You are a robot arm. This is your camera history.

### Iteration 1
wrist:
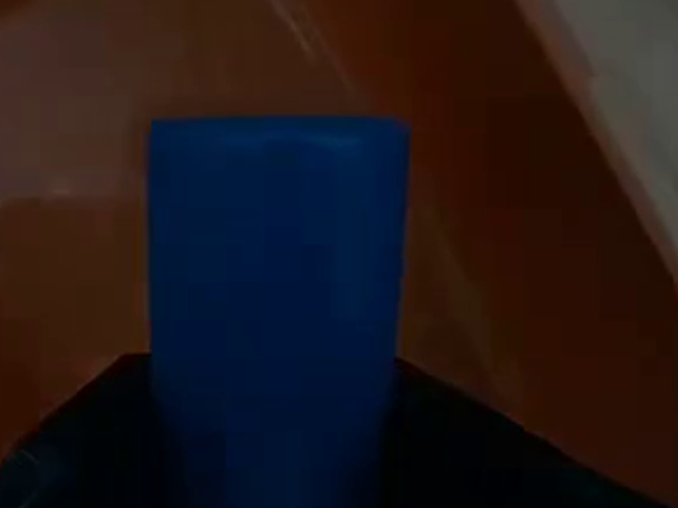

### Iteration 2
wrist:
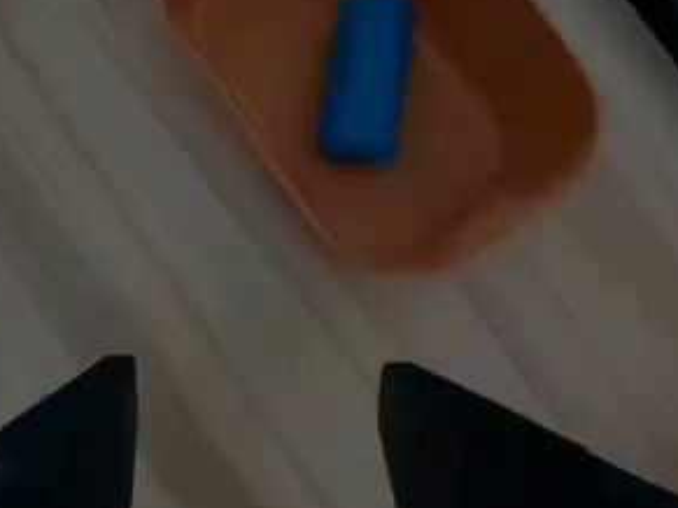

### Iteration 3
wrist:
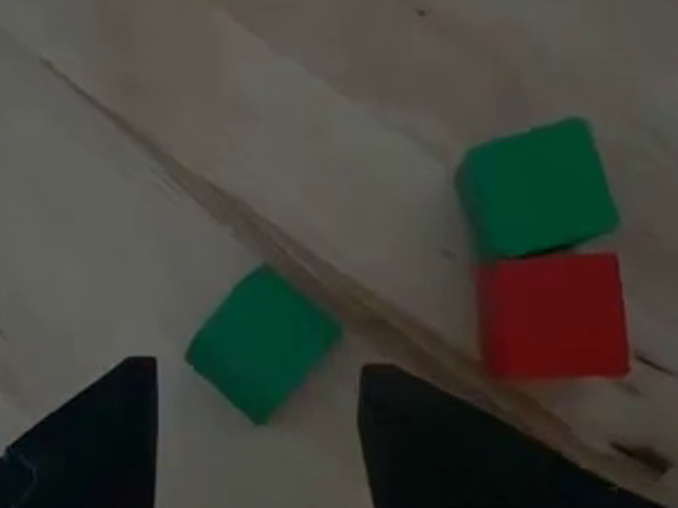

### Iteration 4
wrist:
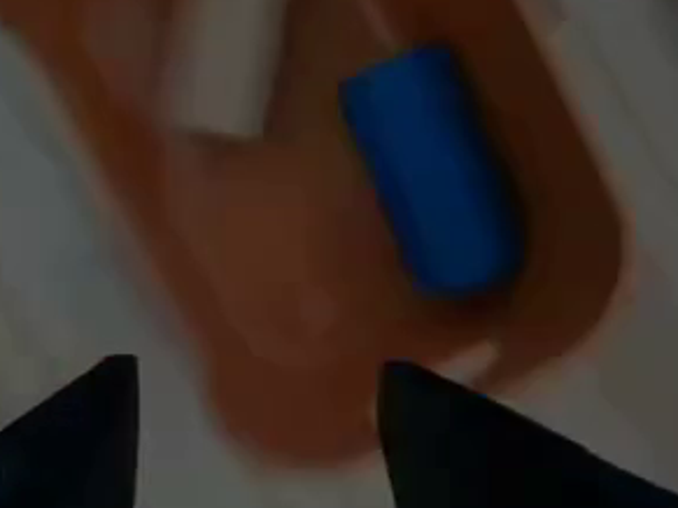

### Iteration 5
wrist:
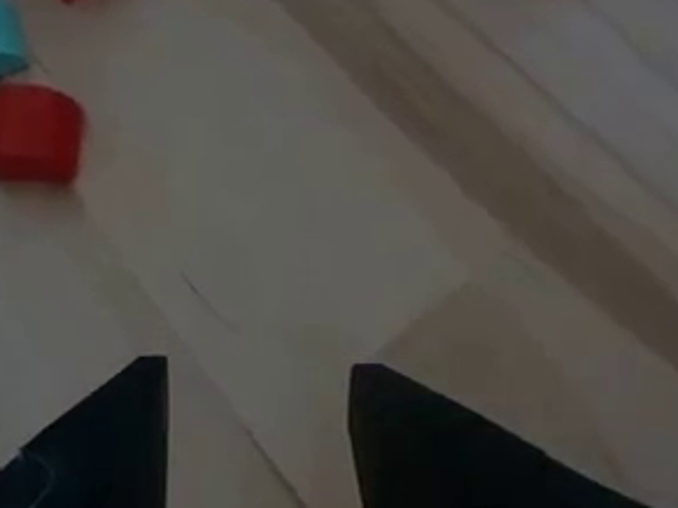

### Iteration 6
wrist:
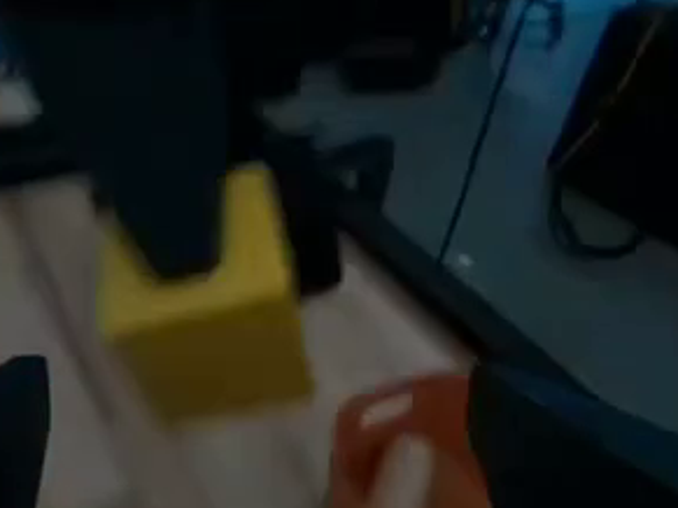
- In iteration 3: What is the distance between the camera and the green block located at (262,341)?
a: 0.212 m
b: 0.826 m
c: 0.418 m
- a: 0.212 m
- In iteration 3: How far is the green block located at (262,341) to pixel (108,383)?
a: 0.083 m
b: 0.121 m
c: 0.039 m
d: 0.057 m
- b: 0.121 m
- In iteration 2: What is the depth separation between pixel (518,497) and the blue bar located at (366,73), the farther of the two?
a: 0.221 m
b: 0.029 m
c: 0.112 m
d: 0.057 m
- a: 0.221 m
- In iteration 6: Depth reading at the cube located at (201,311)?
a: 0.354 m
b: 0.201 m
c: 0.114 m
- c: 0.114 m
